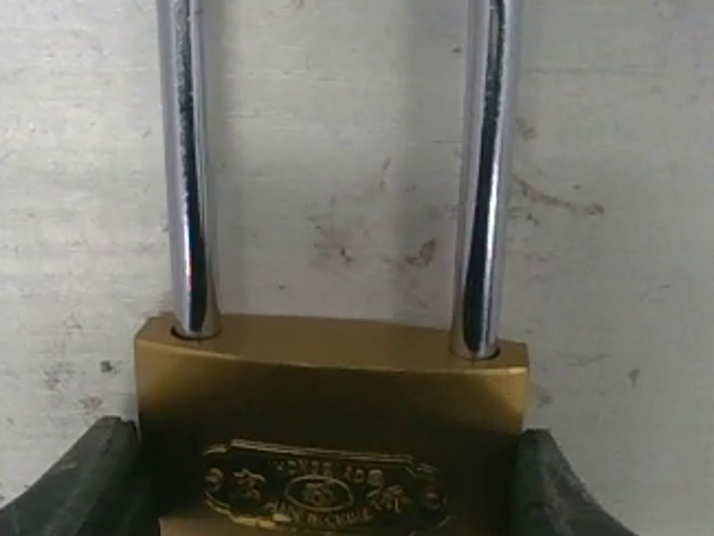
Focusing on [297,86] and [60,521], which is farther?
[297,86]

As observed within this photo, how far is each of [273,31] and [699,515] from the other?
103 millimetres

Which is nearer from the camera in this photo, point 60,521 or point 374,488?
point 60,521

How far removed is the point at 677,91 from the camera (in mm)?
132

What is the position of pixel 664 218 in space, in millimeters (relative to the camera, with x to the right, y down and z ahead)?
(45, -7, 138)

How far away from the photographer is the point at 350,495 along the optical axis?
13.6 cm

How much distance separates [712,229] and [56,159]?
9.6cm

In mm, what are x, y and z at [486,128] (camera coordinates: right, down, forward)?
(18, -19, 133)

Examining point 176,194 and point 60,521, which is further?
point 176,194

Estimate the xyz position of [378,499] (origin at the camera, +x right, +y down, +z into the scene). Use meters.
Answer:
(0.003, 0.034, 0.137)

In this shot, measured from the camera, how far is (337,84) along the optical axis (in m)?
0.134

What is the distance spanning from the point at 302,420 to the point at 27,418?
0.049m

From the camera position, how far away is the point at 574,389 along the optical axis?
5.83 inches

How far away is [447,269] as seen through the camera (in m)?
0.142

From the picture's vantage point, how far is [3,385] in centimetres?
15.2

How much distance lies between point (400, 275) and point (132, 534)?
0.179 feet

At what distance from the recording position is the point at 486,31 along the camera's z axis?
13.0 centimetres

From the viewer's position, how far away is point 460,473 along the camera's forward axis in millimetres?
137

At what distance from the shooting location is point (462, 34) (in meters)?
0.131

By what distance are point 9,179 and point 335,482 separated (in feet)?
0.212

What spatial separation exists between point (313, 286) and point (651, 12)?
0.200 feet
